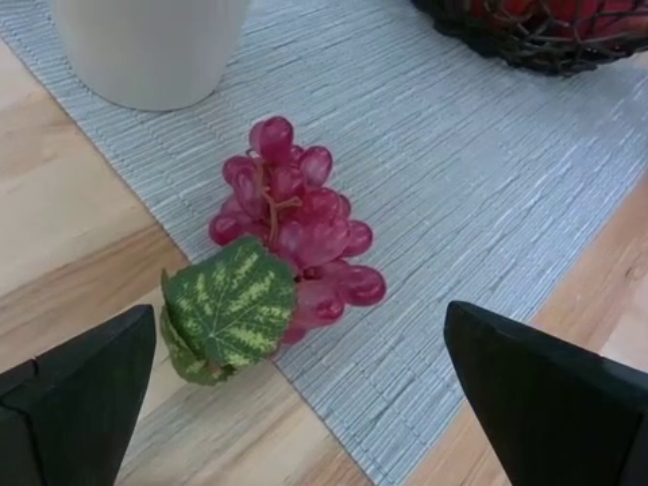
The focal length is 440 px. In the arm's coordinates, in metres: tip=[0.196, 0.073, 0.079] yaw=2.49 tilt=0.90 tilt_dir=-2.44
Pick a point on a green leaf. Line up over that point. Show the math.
Green leaf: pixel (235, 300)
Where the gripper would land: (259, 366)
Error right in the picture ≈ -0.009 m
Error up in the picture ≈ 0.023 m
Picture right, in the arm's axes = (cos(yaw), sin(yaw)) = (cos(2.49), sin(2.49)) = (-0.795, 0.606)
Picture up, in the arm's axes = (-sin(yaw), cos(yaw)) = (-0.606, -0.795)
Move = error right * picture right + error up * picture up = -0.009 * (-0.795, 0.606) + 0.023 * (-0.606, -0.795) = (-0.007, -0.024) m
Target = tip + move = (0.196, 0.073) + (-0.007, -0.024) = (0.189, 0.049) m
Length of the move = sqrt((-0.007)^2 + (-0.024)^2) = 0.025 m
Lined up before moving (within 0.02 m)? 0.025 >= 0.02, so no
